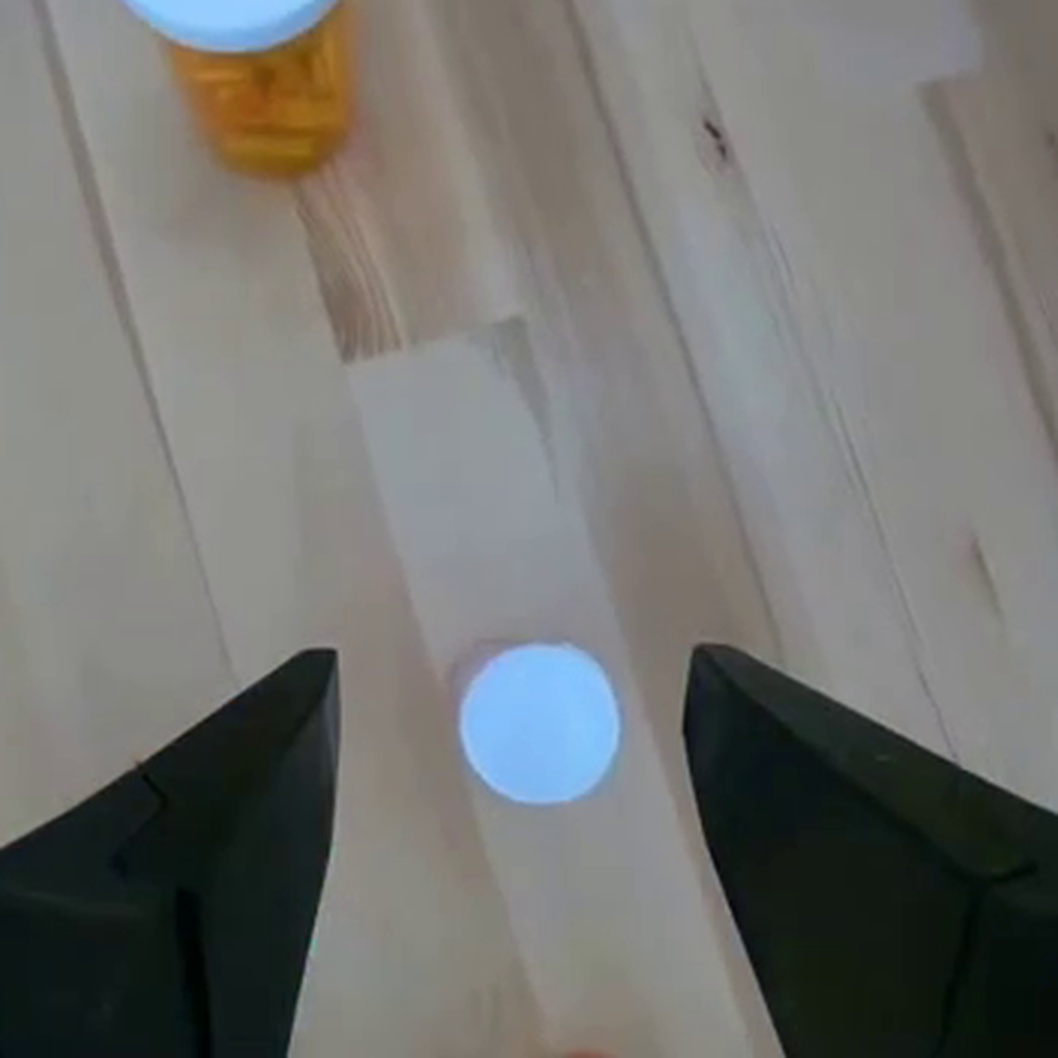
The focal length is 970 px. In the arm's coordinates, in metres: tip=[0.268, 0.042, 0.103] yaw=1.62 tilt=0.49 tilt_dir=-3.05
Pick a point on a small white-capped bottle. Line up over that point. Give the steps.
Small white-capped bottle: at (537, 723)
Spot straight below the gripper: (498, 683)
Error right in the image ≈ 0.006 m
Error up in the image ≈ -0.006 m
Image right, in the arm's axes = (cos(yaw), sin(yaw)) = (cos(1.62), sin(1.62)) = (-0.049, 0.999)
Image up, in the arm's axes = (-sin(yaw), cos(yaw)) = (-0.999, -0.049)
Move = error right · image right + error up · image up = 0.006 · (-0.049, 0.999) + (-0.006) · (-0.999, -0.049) = (0.006, 0.006) m
Target = tip + move = (0.268, 0.042) + (0.006, 0.006) = (0.274, 0.048) m
Length of the move = √(0.006² + 0.006²) = 0.008 m
Lined up before the move (within 0.02 m)? 0.008 < 0.02, so yes
